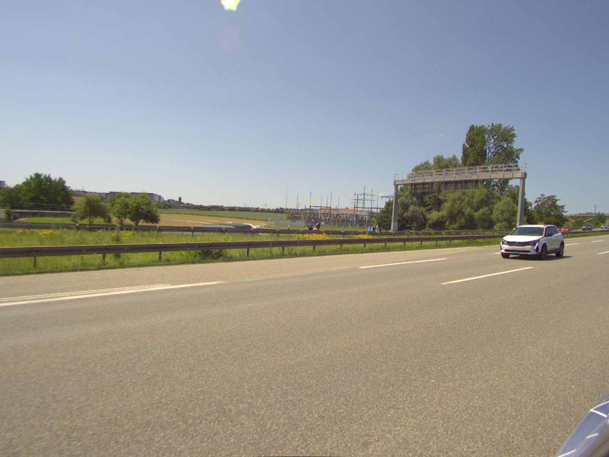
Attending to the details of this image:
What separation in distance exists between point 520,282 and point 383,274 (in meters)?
3.68

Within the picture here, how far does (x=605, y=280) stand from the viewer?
420 inches

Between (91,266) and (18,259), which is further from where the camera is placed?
(91,266)

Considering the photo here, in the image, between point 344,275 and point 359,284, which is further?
point 344,275

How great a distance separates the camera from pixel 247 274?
11.6 meters

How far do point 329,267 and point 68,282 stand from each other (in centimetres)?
795

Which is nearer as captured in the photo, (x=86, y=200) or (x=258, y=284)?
(x=258, y=284)

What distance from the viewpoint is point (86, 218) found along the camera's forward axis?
6392 centimetres

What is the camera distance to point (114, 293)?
8.27m

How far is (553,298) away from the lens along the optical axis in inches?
312

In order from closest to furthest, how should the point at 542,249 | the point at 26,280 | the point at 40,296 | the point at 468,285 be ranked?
1. the point at 40,296
2. the point at 468,285
3. the point at 26,280
4. the point at 542,249

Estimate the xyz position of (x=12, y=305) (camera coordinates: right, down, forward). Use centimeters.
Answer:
(-543, 137, 697)

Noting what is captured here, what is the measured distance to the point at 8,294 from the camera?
8027 millimetres

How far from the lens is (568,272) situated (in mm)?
12349

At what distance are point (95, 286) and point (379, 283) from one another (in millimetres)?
7087

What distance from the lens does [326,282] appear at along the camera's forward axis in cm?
998

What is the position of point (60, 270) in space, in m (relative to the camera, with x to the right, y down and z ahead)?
(-7.67, 1.27, 11.77)

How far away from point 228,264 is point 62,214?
257 ft

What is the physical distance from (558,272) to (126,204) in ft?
257

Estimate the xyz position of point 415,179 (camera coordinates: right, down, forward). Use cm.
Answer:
(1553, -663, 5292)

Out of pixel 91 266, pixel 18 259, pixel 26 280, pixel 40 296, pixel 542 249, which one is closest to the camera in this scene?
pixel 40 296

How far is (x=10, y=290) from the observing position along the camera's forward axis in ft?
28.1

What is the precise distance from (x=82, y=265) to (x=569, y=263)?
1839cm
